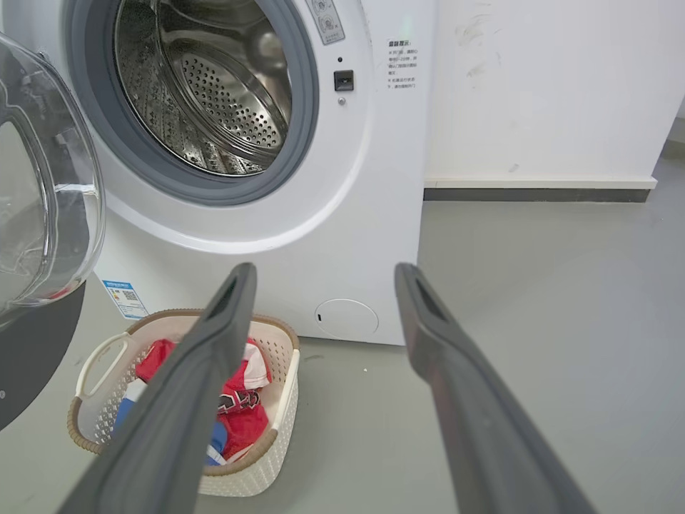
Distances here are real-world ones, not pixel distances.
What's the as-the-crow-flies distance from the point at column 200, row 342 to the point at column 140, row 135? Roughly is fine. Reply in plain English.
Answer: The point at column 200, row 342 and the point at column 140, row 135 are 58 centimeters apart.
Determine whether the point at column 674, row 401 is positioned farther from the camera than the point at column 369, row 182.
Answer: Yes.
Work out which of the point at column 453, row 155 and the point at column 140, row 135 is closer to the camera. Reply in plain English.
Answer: Comparing how far the point at column 453, row 155 and the point at column 140, row 135 are from the camera, the nearer is the point at column 140, row 135.
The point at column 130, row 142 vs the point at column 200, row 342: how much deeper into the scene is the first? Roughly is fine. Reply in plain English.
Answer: The extra depth of the point at column 130, row 142 over the point at column 200, row 342 is 43 centimeters.
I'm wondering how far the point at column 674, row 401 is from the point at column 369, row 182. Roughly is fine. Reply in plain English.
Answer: The segment joining the point at column 369, row 182 and the point at column 674, row 401 has a length of 61 centimeters.
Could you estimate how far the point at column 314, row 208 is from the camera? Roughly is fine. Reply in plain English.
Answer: The camera sees the point at column 314, row 208 at a depth of 51 centimeters.
